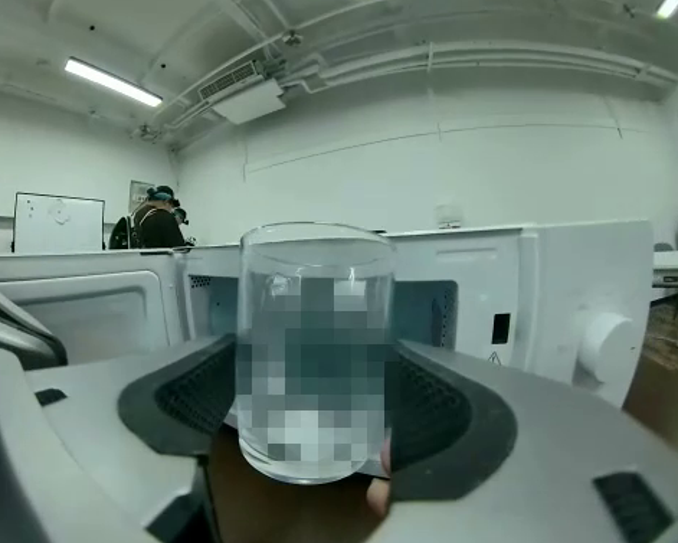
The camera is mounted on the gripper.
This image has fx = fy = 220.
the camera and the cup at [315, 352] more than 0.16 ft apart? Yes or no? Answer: Yes.
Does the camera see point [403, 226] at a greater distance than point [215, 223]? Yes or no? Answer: No.
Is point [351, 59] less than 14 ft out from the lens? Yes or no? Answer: Yes.
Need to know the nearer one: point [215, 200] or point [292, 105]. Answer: Checking point [215, 200] against point [292, 105], the one with less depth is point [292, 105].
